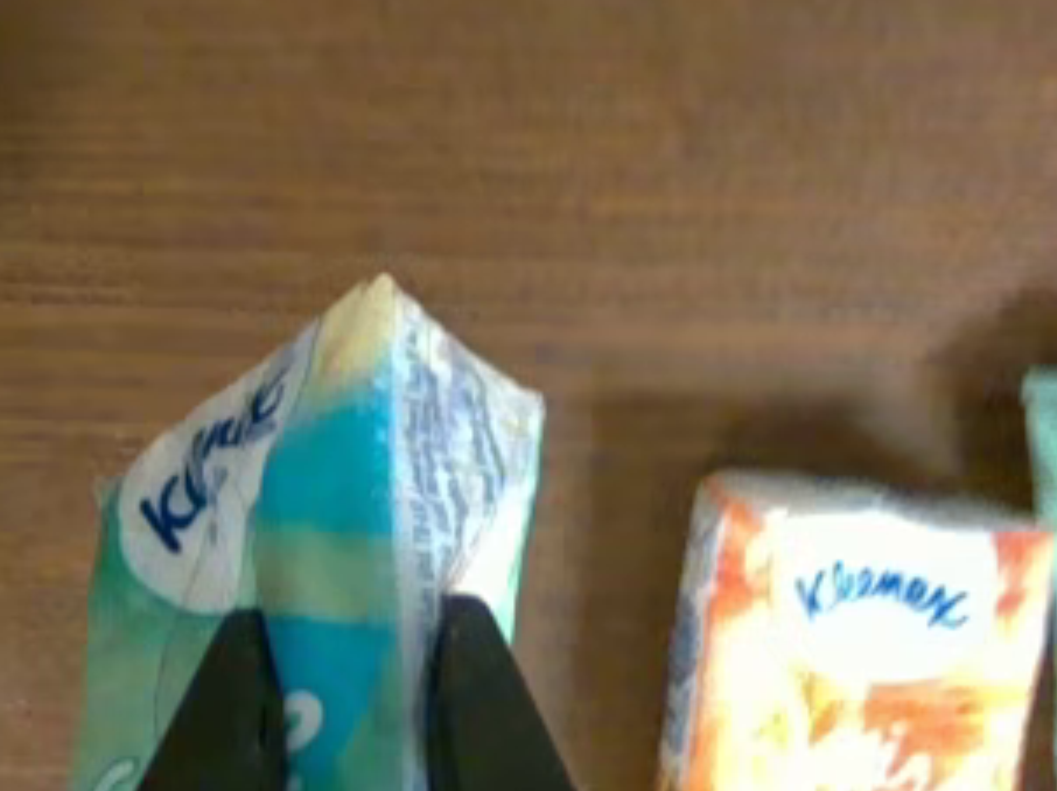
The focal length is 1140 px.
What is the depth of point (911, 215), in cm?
20.1
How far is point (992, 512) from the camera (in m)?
0.191
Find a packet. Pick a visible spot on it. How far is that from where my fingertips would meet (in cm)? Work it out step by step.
Where the fingertips would meet: pixel (362, 670), depth ≈ 9.5 cm
Packet: pixel (862, 596), depth ≈ 17.8 cm
Forward = object depth − fingertip depth = 17.8 − 9.5 = 8.3 cm
Right of the fingertips ≈ 7.8 cm
Down from the fingertips ≈ 1.8 cm
Straight-line distance = √(forward² + right² + down²) = √(8.3² + 7.8² + 1.8²) = 11.5 cm
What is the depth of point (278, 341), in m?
0.198
